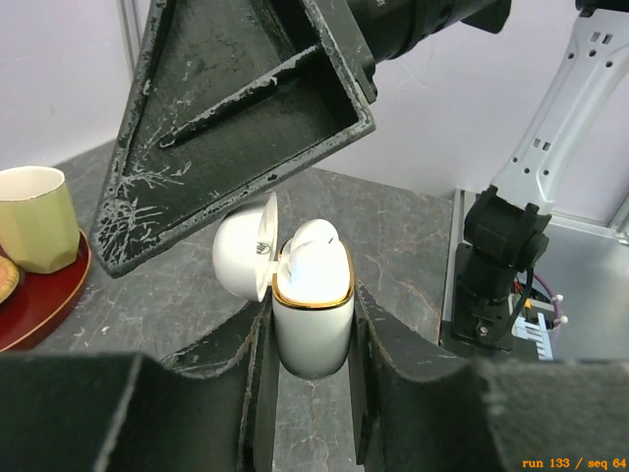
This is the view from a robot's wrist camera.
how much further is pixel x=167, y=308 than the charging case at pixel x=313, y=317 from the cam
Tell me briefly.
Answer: 35.1 cm behind.
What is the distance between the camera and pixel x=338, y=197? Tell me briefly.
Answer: 70.6 cm.
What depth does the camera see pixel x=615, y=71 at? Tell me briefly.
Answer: 35.2 cm from the camera.
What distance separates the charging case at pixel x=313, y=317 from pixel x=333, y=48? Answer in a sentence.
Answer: It comes to 6.6 cm.
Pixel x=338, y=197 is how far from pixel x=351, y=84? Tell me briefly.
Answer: About 61.4 cm apart.
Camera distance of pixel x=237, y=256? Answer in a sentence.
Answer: That's 10.1 cm.
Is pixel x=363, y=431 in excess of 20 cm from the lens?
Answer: no
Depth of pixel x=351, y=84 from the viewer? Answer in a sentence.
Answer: I'd estimate 9.4 cm.
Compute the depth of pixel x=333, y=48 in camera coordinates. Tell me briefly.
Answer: Approximately 9.2 cm.
